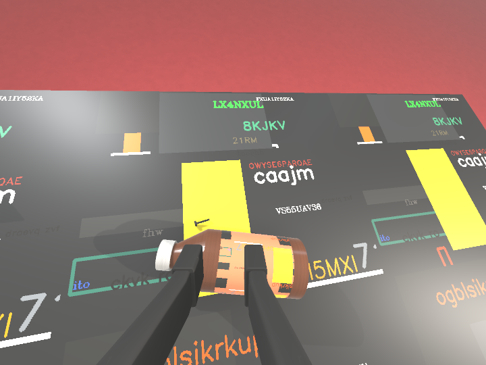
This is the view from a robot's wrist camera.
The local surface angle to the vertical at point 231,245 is 63 deg.
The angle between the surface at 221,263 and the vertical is 85 deg.
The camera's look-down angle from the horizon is 67 deg.
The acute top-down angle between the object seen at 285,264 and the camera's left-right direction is 5 deg.
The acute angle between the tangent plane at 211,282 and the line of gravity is 51 deg.
